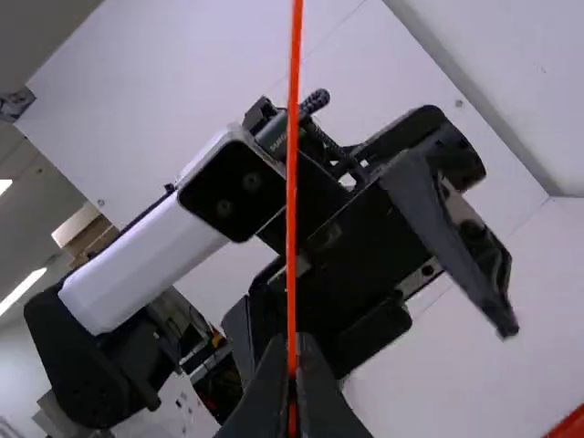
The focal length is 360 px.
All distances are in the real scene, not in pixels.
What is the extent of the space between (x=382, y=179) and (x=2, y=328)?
15.104 feet

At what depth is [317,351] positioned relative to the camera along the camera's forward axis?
8.1cm

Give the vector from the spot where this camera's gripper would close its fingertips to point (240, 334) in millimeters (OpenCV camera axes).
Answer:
(-24, 15, 64)

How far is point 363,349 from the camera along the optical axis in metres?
0.182

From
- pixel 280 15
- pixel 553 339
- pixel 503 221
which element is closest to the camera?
pixel 553 339

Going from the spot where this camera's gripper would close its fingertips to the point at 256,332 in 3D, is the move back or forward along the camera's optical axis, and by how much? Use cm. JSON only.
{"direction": "forward", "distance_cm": 6.2}

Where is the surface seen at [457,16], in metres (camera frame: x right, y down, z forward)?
(0.313, -0.393, 0.674)

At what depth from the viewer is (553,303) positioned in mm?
573

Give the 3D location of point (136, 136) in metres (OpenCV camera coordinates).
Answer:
(-0.348, -0.193, 0.790)

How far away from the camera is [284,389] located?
0.217 ft

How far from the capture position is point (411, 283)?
0.591 feet

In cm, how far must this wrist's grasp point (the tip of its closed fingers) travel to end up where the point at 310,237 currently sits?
8.5

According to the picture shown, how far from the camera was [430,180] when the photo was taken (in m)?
0.136

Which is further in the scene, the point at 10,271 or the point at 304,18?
the point at 10,271

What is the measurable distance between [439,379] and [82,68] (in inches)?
37.63

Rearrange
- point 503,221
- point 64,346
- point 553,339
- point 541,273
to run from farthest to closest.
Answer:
point 503,221
point 541,273
point 553,339
point 64,346

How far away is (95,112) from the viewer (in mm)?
786

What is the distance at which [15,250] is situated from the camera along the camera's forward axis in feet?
10.698

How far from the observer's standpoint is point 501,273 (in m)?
0.131

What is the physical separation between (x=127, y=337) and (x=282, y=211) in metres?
0.225

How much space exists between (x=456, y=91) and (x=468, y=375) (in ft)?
1.897

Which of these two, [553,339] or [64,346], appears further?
[553,339]

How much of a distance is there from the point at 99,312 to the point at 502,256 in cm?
27.7

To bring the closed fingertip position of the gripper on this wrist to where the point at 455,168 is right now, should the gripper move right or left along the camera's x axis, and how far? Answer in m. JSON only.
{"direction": "right", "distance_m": 0.104}

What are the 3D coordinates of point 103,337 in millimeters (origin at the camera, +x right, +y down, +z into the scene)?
(-155, 93, 290)

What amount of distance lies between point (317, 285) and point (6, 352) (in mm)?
4417
